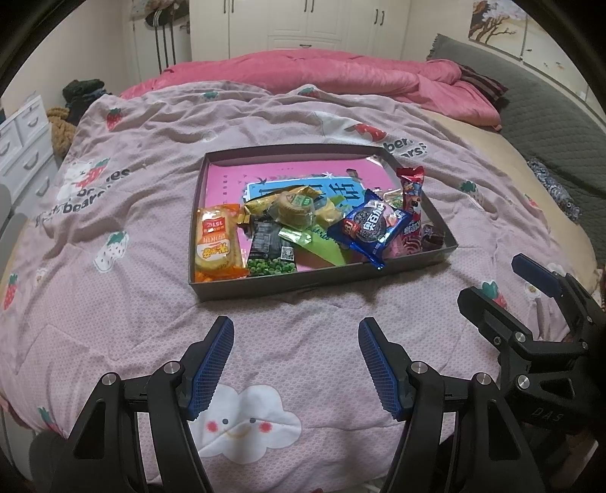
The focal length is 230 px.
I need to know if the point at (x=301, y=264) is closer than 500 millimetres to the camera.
yes

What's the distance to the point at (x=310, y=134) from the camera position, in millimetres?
419 millimetres

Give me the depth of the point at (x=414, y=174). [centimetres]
23.6 centimetres

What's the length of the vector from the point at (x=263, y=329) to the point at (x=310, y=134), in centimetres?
38.5 centimetres

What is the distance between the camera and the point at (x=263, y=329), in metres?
0.200 metres

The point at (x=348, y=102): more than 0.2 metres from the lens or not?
yes

